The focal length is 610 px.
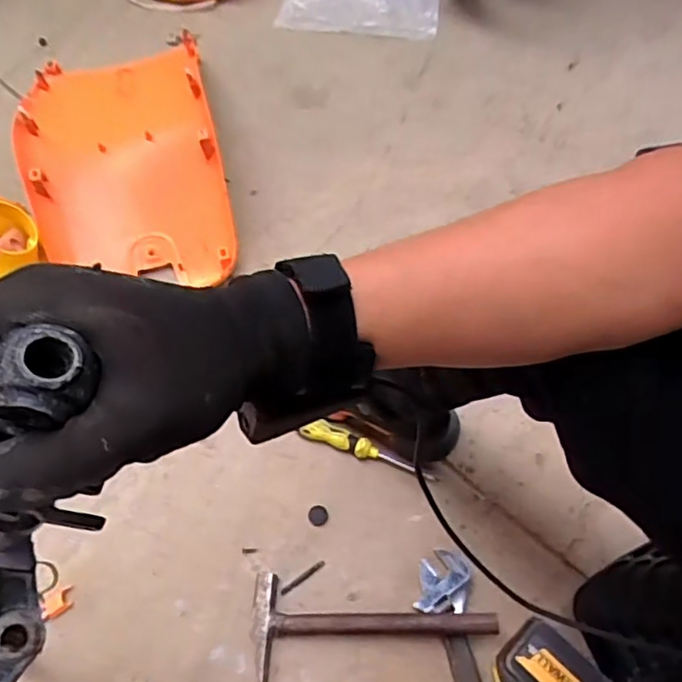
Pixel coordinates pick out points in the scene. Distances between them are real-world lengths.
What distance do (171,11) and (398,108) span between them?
58.7 cm

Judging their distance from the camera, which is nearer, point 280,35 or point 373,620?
point 373,620

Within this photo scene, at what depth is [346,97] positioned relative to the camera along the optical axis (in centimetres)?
122.0

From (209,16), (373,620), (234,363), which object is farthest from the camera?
(209,16)

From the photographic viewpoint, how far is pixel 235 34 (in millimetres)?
1345

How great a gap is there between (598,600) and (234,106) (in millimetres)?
1037

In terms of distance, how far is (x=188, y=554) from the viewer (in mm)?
759

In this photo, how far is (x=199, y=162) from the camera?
100.6cm

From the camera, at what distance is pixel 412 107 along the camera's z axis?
1219mm

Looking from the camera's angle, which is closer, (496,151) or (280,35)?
(496,151)

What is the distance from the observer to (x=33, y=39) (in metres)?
1.40

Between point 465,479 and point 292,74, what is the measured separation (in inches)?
34.85

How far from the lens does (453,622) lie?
0.67 meters

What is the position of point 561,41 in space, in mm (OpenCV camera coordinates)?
(445, -603, 1248)

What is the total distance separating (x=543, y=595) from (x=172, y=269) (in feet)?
2.37

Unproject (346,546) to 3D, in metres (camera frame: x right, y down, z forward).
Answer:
(0.007, 0.256, 0.752)

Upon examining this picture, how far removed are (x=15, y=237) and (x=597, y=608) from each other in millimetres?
944

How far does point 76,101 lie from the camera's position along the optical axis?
110.2 cm

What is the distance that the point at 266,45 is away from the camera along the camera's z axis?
52.36 inches

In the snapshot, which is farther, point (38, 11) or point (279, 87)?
point (38, 11)

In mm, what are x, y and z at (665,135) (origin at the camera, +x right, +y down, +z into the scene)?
(566, -357, 1071)

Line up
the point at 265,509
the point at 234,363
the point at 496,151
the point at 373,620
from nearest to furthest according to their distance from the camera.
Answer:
1. the point at 234,363
2. the point at 373,620
3. the point at 265,509
4. the point at 496,151

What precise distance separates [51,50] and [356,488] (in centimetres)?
123.7
